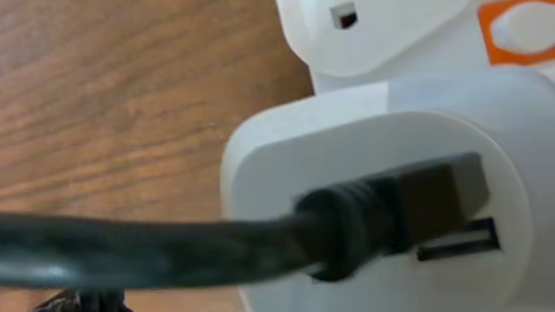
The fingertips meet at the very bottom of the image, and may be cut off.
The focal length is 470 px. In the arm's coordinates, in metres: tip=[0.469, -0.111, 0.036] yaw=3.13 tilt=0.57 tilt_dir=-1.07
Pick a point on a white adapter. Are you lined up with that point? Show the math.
White adapter: at (351, 133)
Going straight down, the gripper lands at: (341, 298)
Error right in the picture ≈ 0.007 m
Error up in the picture ≈ 0.032 m
Picture right, in the arm's axes = (cos(yaw), sin(yaw)) = (cos(3.13), sin(3.13)) = (-1.000, 0.012)
Picture up, in the arm's axes = (-sin(yaw), cos(yaw)) = (-0.012, -1.000)
Move = error right · picture right + error up · picture up = 0.007 · (-1.000, 0.012) + 0.032 · (-0.012, -1.000) = (-0.007, -0.032) m
Target = tip + move = (0.469, -0.111) + (-0.007, -0.032) = (0.462, -0.143) m
Length of the move = √((-0.007)² + (-0.032)²) = 0.033 m
Lined up (within 0.02 m)? 0.033 ≥ 0.02, so no
